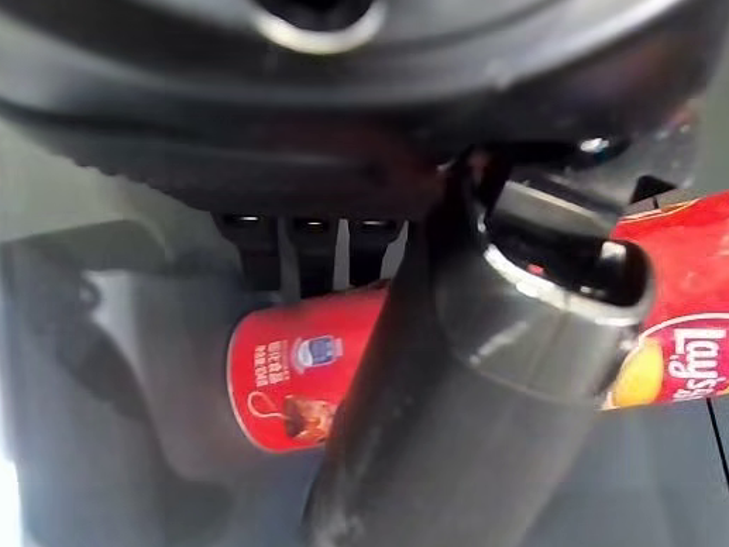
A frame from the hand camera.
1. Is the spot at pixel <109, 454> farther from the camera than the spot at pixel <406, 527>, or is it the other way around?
the spot at pixel <109, 454>
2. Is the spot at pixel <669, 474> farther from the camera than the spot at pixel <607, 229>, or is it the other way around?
the spot at pixel <669, 474>
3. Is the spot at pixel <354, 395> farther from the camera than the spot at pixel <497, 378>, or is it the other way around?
the spot at pixel <354, 395>
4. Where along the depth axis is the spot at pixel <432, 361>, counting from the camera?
6.9 cm
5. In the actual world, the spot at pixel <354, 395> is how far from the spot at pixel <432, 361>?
2.4 cm
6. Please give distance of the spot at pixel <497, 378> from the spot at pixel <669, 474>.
31.2 cm
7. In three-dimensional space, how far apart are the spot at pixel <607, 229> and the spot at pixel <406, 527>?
6.8 cm
